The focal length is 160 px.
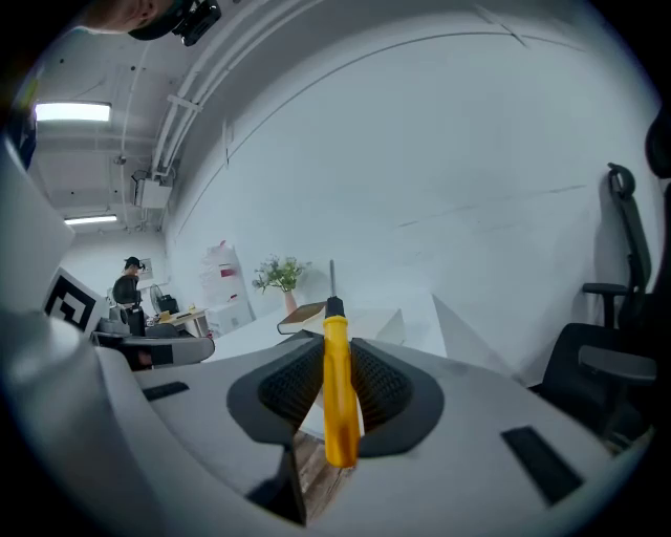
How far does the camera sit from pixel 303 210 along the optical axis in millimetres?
850

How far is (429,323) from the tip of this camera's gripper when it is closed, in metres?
0.426

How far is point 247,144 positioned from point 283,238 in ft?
3.039

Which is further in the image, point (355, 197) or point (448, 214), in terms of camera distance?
point (355, 197)

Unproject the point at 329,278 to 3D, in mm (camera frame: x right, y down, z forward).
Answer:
(-48, 72, 839)

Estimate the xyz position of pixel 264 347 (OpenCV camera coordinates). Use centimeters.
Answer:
(-26.0, 29.2, 49.3)

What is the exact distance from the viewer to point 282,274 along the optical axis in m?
0.783

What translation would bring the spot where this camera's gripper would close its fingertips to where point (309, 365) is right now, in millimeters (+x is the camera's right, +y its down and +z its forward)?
(-11, 10, -17)

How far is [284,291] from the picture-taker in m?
0.832

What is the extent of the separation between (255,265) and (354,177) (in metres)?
0.929

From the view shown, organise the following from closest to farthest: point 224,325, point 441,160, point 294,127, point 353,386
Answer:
point 353,386 < point 441,160 < point 294,127 < point 224,325

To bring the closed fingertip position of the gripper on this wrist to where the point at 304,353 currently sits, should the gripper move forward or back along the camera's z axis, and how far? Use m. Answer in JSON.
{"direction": "back", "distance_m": 0.019}

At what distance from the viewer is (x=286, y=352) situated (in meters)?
0.084

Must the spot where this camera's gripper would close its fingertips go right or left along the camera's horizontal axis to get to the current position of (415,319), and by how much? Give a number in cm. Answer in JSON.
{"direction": "right", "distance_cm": 25.0}

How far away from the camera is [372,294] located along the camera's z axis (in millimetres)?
744

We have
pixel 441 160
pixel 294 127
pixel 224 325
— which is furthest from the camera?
pixel 224 325

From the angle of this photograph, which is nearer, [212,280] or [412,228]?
[412,228]

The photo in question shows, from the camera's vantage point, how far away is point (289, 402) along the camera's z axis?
0.216ft

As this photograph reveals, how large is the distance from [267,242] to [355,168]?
2.372ft

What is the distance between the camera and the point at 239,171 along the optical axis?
43.01 inches

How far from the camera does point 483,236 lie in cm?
49.4

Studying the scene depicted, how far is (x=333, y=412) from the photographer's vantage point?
3.12 inches

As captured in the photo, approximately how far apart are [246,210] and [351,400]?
1334 millimetres

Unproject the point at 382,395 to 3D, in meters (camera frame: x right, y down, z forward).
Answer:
(0.023, 0.069, 0.068)

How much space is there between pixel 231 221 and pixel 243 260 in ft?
1.258

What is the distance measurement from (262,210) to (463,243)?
1.163 meters

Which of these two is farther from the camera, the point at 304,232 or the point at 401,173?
the point at 304,232
